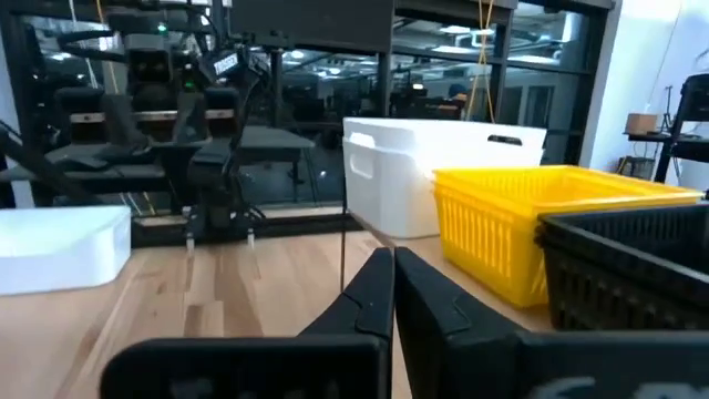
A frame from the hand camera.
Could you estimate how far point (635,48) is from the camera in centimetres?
Approximately 417.1 centimeters
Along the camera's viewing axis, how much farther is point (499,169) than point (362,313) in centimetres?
Approximately 25.4 centimeters
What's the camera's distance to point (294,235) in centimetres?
Approximately 74.2 centimeters
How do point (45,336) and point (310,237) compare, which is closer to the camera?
Point (45,336)
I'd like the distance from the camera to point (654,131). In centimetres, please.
Approximately 293.1 centimeters
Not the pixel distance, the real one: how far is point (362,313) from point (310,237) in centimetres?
Approximately 68.1 centimeters
